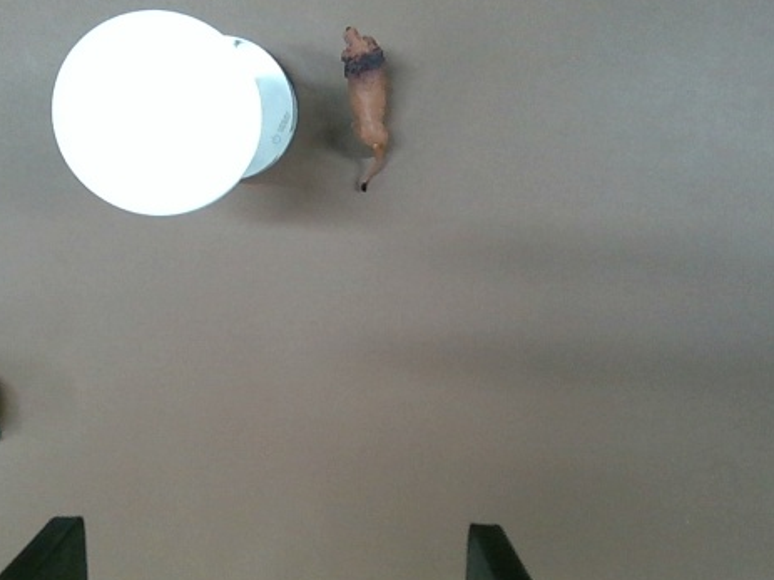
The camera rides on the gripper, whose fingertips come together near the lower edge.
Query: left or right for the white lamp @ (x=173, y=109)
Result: left
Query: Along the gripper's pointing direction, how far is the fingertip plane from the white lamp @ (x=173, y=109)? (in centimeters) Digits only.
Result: 21.3
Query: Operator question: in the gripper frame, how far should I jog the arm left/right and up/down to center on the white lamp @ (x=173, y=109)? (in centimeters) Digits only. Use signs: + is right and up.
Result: -7.1, 16.0
